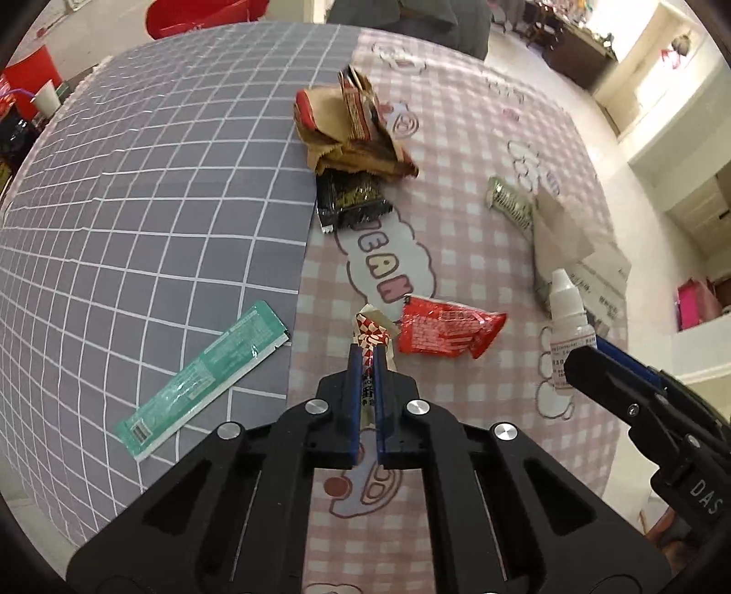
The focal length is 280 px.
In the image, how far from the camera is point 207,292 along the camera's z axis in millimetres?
171

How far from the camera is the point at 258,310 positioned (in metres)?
0.170

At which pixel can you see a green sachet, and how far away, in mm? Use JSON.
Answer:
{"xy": [206, 375], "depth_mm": 152}

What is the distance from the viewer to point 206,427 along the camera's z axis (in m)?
0.143

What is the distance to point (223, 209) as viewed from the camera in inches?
7.54

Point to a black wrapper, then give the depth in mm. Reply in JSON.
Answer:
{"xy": [352, 201], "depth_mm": 190}

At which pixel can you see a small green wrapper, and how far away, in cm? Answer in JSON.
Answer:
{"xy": [510, 204], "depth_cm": 21.8}

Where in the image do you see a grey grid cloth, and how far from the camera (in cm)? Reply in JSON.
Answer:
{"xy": [137, 206], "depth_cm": 18.3}

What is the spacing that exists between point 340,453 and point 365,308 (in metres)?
0.099

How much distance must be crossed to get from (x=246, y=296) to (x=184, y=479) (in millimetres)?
140

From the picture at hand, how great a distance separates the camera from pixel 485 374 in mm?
178

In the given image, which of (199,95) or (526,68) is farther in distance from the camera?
(526,68)

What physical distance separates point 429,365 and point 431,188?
0.459ft

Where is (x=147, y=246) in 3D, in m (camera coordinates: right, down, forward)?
(-0.176, -0.029, 0.174)

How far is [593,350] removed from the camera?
3.37 inches

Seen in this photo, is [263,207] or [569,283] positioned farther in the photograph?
[263,207]

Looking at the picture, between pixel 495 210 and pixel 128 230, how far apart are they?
0.323 meters

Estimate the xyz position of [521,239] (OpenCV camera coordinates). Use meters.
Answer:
(0.135, -0.038, 0.218)

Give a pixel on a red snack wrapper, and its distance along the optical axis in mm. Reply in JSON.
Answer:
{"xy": [446, 331], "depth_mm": 178}

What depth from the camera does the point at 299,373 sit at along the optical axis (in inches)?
6.46

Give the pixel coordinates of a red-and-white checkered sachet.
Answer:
(371, 338)

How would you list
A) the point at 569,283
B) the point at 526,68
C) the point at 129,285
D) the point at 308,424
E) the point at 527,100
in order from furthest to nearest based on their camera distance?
1. the point at 526,68
2. the point at 527,100
3. the point at 129,285
4. the point at 569,283
5. the point at 308,424

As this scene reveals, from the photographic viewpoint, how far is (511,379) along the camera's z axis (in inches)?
7.02
